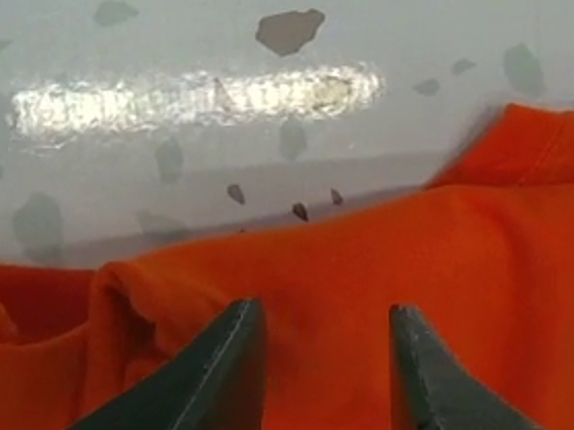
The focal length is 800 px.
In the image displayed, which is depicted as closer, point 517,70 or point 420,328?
point 420,328

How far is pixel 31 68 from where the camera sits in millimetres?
200

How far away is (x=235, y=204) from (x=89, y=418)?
0.130 m

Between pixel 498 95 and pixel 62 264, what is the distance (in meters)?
0.140

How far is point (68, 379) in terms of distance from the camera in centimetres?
17.4

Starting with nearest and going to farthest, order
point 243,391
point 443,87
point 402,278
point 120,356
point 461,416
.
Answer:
1. point 461,416
2. point 243,391
3. point 120,356
4. point 402,278
5. point 443,87

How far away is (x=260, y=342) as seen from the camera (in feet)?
0.463

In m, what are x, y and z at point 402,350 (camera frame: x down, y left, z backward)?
(0.020, -0.017, -0.116)

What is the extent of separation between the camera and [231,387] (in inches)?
4.33

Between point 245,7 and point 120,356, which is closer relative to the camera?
point 120,356

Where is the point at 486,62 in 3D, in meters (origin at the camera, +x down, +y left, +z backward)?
(-0.048, -0.063, -0.247)

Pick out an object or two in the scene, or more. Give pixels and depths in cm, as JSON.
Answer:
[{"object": "orange shirt", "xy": [562, 303], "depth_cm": 21.7}]

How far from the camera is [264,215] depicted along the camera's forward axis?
0.225 m

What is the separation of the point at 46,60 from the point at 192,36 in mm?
37

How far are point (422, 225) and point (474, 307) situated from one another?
27 mm

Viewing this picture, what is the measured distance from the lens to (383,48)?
0.234 metres

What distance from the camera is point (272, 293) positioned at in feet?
0.611

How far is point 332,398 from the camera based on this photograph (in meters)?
0.201
